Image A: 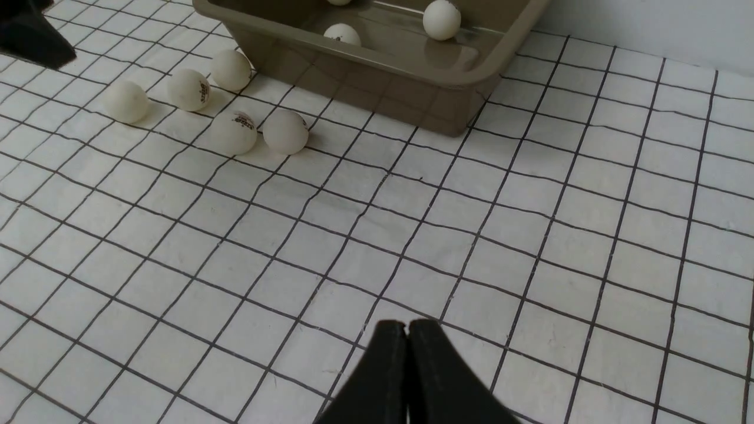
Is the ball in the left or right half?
left

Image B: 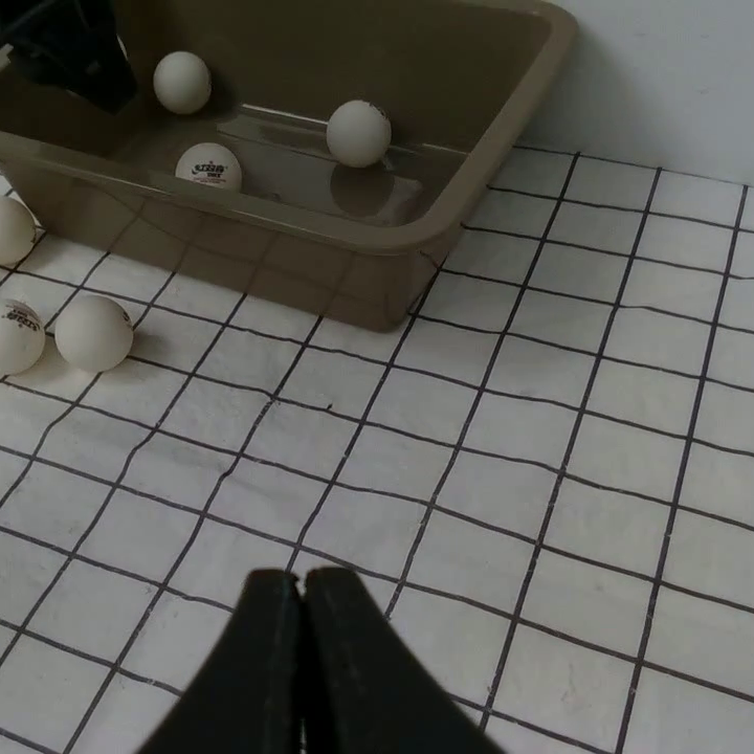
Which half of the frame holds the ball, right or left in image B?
left

